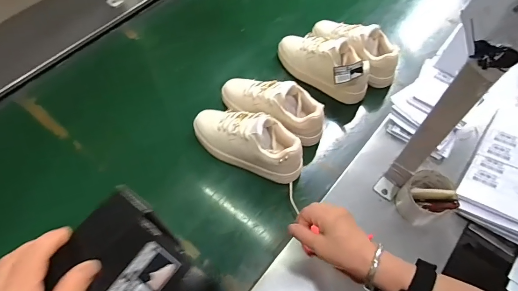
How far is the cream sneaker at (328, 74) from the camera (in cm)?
81.0
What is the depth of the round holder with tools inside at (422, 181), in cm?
62.5
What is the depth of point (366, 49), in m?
0.784
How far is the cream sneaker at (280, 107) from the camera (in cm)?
73.5
